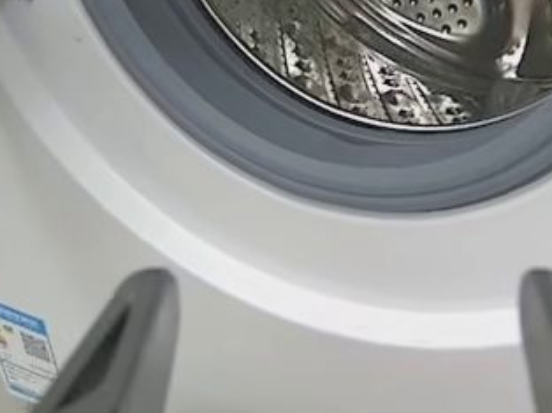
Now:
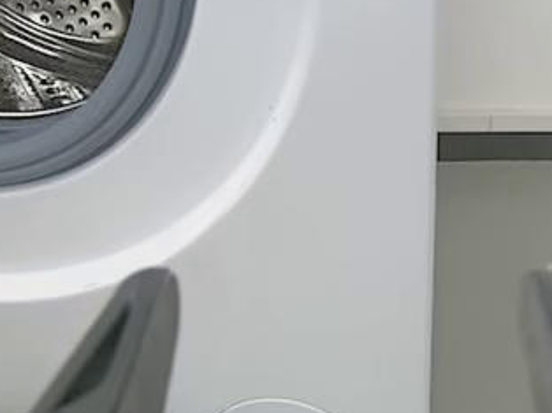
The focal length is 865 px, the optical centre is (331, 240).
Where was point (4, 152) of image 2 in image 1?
[370, 174]
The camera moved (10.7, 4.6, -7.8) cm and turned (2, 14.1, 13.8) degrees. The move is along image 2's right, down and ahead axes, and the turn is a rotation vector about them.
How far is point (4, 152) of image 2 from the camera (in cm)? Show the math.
Same point in image 1: (370, 174)
Lens distortion: small
Without the rotation = (370, 174) rotated by (-2, -14.1, -13.8) degrees = (143, 222)
Shift in x = 143 - 4 = 139 px
Pixels from centre = 143 - 331 = -188 px
Depth = (focal length * move right - pixels from centre * move ahead) / shift = (865 * 10.7 - (-188) * (-7.8)) / 139 = (9255.5 - 1466.4) / 139 = 7789.1 / 139 = 56.0 cm
